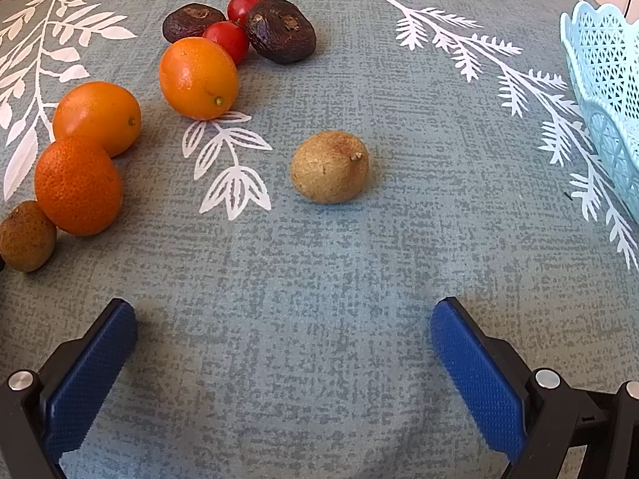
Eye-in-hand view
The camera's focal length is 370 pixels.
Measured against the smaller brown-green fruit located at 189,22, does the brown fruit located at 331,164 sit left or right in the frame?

Right.

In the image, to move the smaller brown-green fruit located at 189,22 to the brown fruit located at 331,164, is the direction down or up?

Down.

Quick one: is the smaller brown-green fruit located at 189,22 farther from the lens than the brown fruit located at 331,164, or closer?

Farther.

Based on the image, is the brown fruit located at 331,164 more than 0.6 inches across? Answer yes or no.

Yes.

